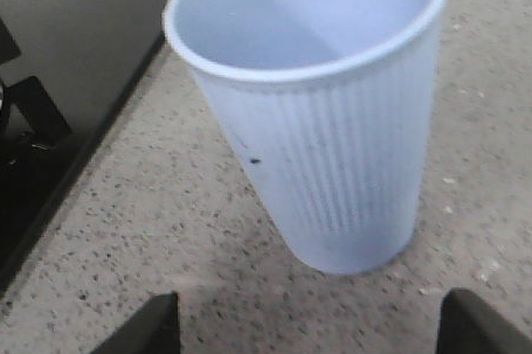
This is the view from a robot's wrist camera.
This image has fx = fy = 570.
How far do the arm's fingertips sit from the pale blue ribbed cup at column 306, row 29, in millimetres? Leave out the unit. 130
